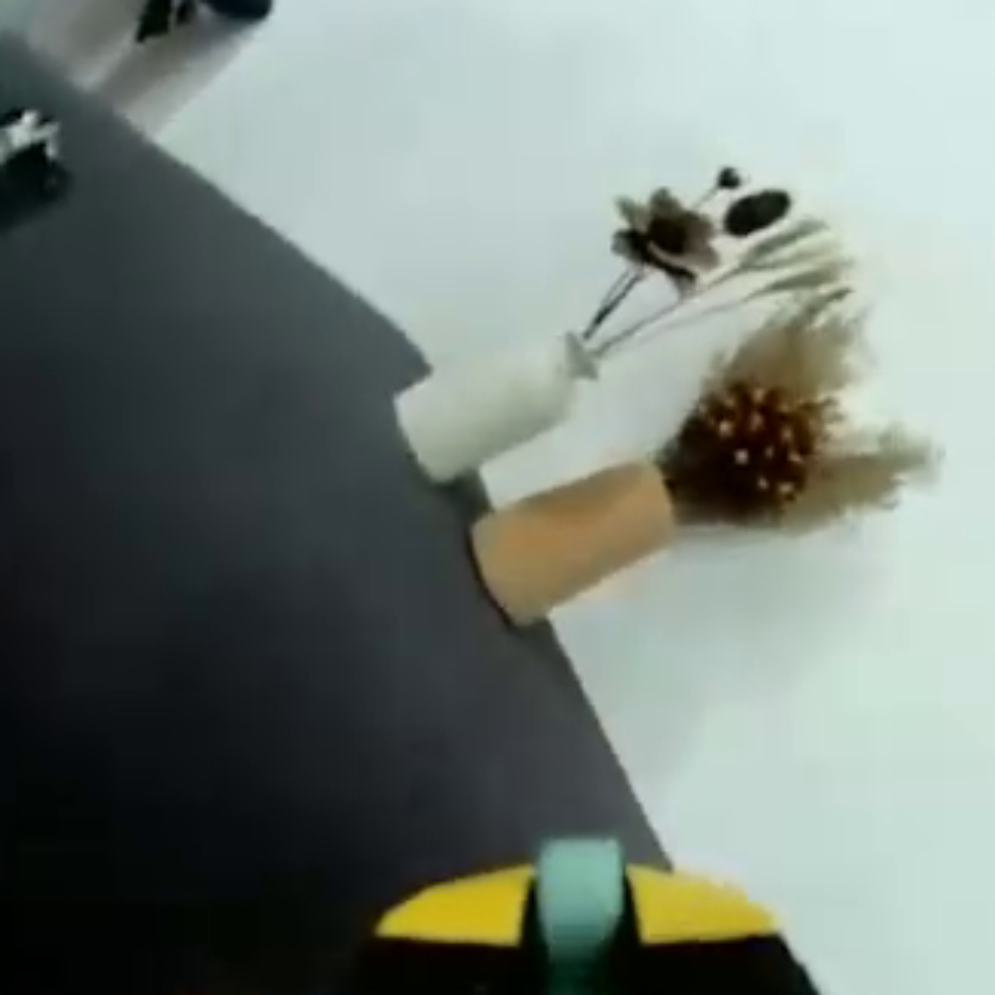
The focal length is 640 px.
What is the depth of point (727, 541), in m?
0.566
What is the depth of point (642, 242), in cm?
33.6
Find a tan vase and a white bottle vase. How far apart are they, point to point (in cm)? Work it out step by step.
Tan vase: at (575, 541), depth ≈ 43.1 cm
White bottle vase: at (489, 401), depth ≈ 40.9 cm
Difference in the image plane ≈ 10.8 cm
Depth difference = 43.1 − 40.9 = 2.2 cm
Total distance = √(difference in the image plane² + depth difference²) = √(10.8² + 2.2²) = 11.0 cm
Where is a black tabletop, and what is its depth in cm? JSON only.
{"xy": [62, 621], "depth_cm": 10.3}
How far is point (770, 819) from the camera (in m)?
0.575
